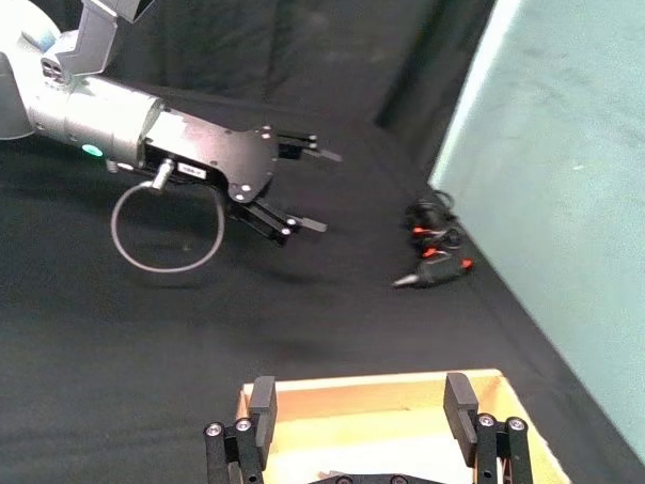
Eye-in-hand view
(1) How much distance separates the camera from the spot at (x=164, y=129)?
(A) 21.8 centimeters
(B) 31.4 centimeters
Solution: (B)
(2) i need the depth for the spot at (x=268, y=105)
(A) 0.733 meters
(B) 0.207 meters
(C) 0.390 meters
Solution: (A)
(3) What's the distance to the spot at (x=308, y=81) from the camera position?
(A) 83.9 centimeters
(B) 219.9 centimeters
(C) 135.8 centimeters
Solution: (A)
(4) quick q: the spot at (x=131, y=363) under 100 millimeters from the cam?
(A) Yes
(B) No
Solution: (B)
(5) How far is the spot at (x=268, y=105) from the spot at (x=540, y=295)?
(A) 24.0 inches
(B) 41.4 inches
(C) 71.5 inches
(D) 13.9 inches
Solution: (A)
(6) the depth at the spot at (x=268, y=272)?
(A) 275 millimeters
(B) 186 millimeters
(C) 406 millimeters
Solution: (C)
